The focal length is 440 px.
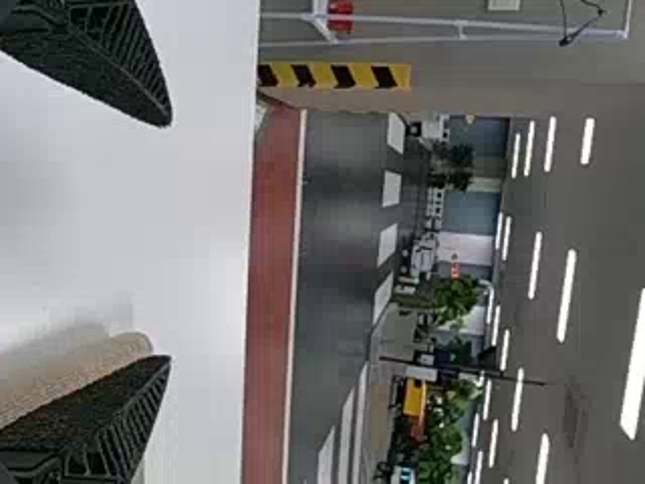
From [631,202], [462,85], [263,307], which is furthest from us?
[631,202]

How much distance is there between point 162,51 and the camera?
1.140 feet

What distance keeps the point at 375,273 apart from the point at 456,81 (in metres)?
4.910

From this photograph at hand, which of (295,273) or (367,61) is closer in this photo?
(367,61)

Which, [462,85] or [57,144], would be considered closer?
[57,144]

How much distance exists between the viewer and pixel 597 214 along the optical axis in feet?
16.354

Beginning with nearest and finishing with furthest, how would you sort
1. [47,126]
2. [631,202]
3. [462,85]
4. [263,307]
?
1. [47,126]
2. [462,85]
3. [263,307]
4. [631,202]

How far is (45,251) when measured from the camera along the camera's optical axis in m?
0.274

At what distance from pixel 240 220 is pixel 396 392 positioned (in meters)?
9.897

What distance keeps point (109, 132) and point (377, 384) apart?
7683 millimetres

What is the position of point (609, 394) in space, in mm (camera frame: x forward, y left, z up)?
(4090, -2814, -1493)

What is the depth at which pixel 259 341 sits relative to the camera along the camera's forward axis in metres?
2.807

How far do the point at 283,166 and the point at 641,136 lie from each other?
11.530 ft

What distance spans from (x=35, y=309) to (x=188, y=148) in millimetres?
183

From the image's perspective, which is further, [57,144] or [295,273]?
[295,273]

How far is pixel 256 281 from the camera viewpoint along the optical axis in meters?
2.681

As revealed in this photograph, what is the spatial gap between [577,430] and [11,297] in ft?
19.615

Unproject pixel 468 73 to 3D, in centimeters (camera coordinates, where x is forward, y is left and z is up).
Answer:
(180.7, -62.0, 71.4)

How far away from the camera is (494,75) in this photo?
1.777m

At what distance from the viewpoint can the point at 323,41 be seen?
1.936 meters

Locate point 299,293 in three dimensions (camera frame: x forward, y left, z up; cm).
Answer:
(348.0, 17.7, -40.7)

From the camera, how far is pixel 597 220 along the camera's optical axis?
496.2cm

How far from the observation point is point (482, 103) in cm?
216.7
